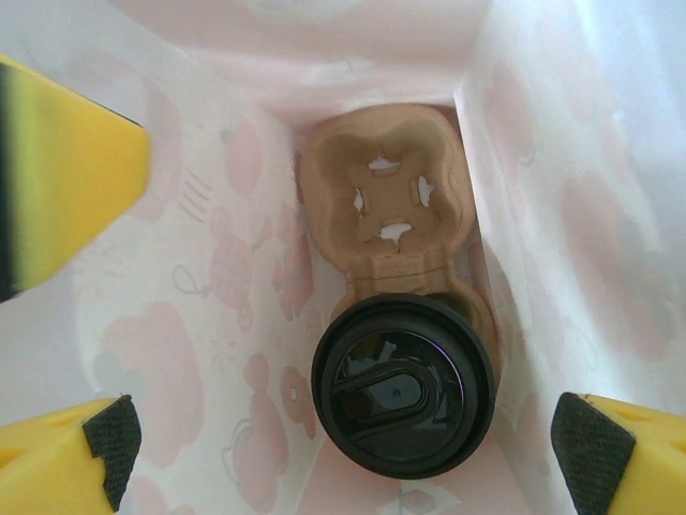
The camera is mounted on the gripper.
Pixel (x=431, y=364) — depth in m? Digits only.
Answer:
0.191
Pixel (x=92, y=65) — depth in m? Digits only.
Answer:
0.138
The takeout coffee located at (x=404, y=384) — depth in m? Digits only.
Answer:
0.193
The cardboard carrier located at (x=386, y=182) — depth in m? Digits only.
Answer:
0.296
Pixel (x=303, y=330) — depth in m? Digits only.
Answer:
0.265
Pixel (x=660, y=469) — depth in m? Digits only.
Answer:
0.063
